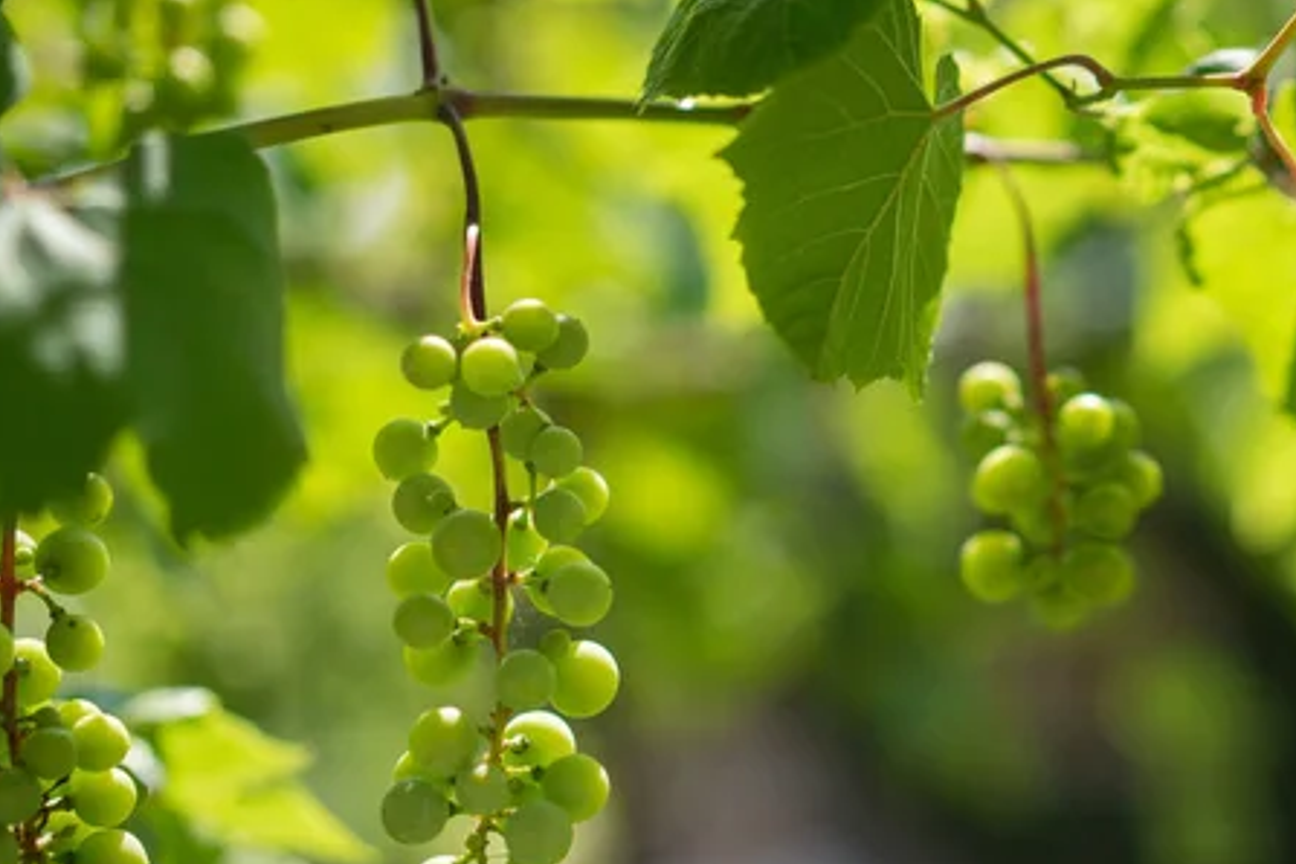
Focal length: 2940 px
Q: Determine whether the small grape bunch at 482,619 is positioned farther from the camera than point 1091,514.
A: no
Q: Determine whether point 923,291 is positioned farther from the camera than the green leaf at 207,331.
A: yes
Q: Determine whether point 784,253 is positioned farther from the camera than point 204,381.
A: yes
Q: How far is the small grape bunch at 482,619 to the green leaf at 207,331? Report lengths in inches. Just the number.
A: 4.3
